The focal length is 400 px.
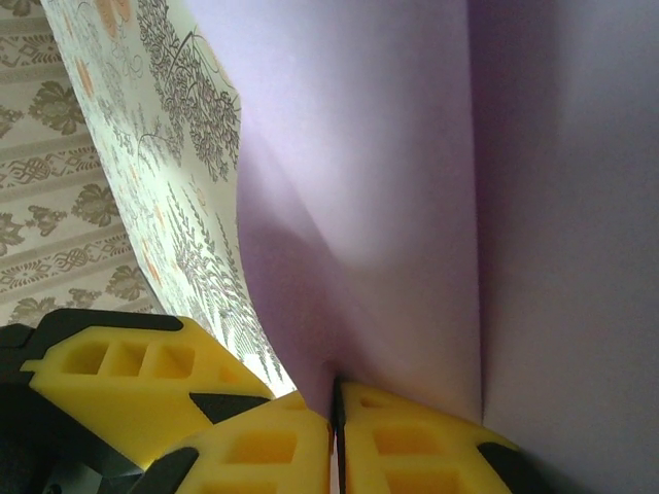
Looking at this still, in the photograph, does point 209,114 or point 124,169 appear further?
point 124,169

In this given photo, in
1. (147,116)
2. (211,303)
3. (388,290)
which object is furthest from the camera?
(211,303)

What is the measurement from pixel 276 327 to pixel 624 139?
73mm

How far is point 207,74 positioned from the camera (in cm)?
11.2

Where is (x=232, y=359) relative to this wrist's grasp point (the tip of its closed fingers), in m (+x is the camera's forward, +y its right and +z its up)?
(0.020, -0.029, 0.004)

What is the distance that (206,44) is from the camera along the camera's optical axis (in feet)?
0.346

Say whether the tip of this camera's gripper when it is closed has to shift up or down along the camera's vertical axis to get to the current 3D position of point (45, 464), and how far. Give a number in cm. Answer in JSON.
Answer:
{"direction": "down", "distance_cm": 3.2}

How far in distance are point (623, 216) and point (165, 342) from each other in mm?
111

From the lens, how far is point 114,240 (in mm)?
636

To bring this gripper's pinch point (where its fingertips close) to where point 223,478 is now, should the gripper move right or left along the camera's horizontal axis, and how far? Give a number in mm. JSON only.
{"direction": "left", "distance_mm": 16}

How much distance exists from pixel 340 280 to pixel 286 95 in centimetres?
3.6

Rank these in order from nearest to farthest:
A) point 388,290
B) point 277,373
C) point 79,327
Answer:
1. point 388,290
2. point 79,327
3. point 277,373

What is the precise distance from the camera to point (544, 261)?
47mm

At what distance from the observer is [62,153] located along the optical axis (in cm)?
55.3

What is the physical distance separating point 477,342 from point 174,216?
0.202 metres

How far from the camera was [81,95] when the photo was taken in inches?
16.84

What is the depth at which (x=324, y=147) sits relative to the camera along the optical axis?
0.070m

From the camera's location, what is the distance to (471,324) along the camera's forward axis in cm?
6.1

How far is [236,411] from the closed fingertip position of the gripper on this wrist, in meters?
0.031

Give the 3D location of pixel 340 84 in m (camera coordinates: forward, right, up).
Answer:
(0.063, 0.001, 0.025)

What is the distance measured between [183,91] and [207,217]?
5.2 centimetres

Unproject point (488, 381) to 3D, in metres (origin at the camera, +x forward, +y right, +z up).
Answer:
(0.062, 0.024, -0.021)

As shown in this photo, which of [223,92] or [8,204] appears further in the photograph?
[8,204]

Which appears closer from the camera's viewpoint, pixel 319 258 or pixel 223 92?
pixel 319 258

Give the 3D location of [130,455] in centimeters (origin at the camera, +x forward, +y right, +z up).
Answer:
(12.3, -6.2, -6.4)

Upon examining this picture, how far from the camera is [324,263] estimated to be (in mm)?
81

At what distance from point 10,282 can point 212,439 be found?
2.208ft
